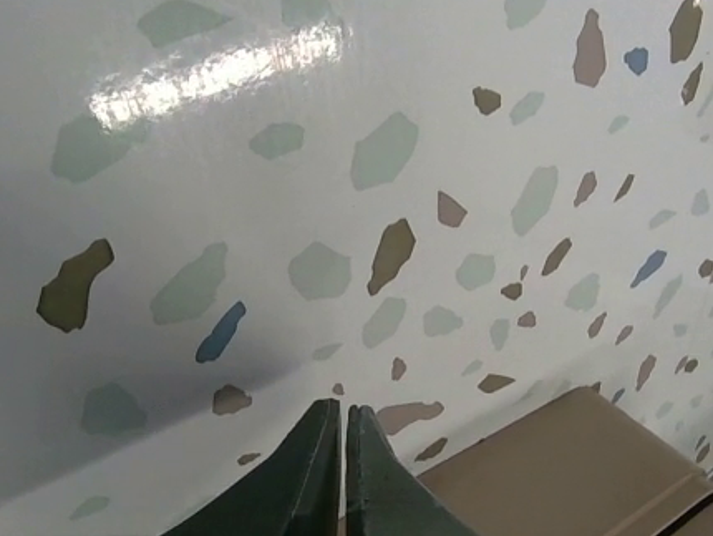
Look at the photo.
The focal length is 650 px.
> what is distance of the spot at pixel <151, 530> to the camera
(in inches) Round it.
Approx. 6 inches.
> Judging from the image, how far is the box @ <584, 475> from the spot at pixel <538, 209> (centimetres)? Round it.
Approx. 10 centimetres.
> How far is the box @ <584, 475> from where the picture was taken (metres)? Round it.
Approx. 0.22 metres.
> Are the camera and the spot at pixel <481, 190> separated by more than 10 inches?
No.
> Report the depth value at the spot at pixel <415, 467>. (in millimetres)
Approx. 213 millimetres.
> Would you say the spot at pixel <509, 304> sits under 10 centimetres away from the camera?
No.
